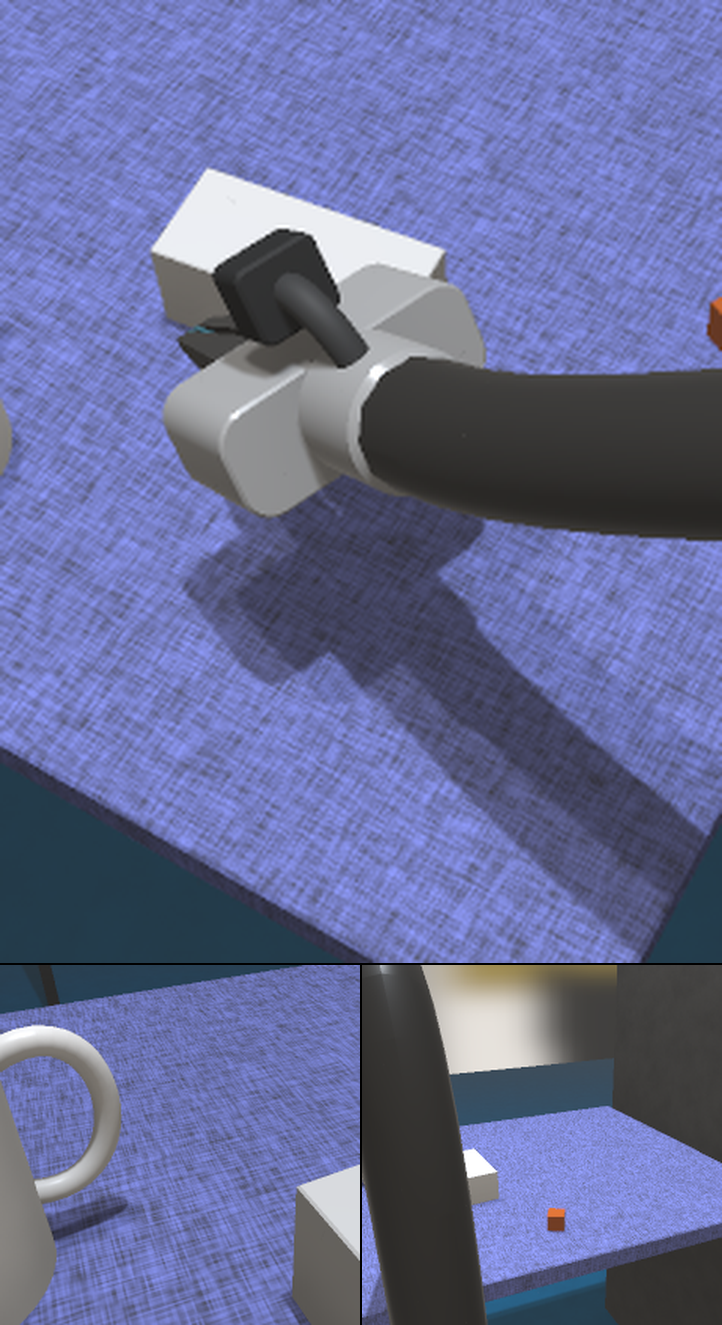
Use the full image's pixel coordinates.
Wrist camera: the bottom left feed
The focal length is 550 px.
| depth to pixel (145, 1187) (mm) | 245 |
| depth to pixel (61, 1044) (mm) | 181 |
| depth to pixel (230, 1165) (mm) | 251 |
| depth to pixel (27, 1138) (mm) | 285 |
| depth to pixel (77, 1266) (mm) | 213 |
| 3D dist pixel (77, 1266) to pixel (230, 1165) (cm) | 8.1 |
